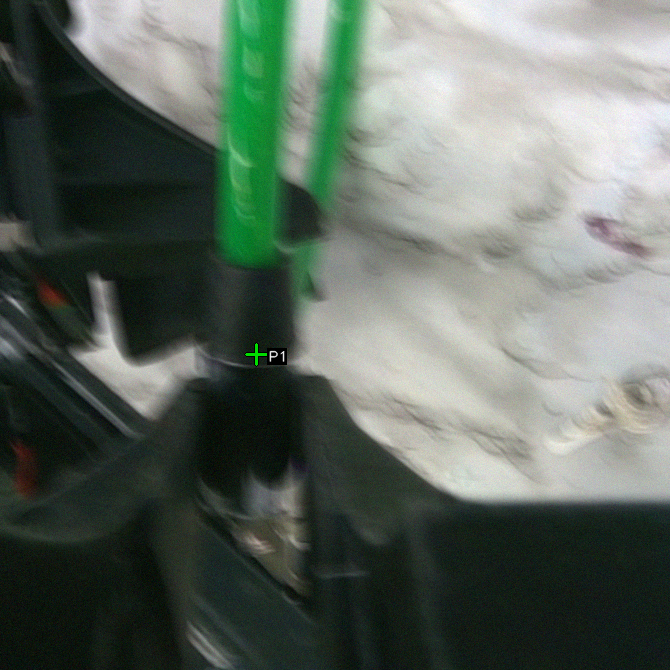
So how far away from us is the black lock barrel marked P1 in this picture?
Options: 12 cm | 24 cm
12 cm

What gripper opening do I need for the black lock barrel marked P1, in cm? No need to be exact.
2 cm

